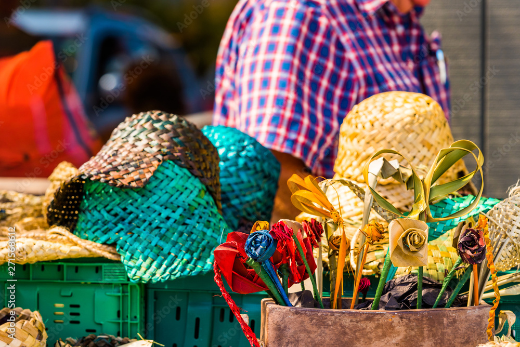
### Could you estimate how far the turquoise woven straw hat at [148, 198] is from the camera in feet? Round it.
roughly 4 feet

### what is distance of the bronze woven straw hat at [140, 160] to the camera
Report lengths in feet. Round it.
roughly 4 feet

### Between pixel [101, 242] and pixel [247, 189], what's closest to the camera?
pixel [101, 242]

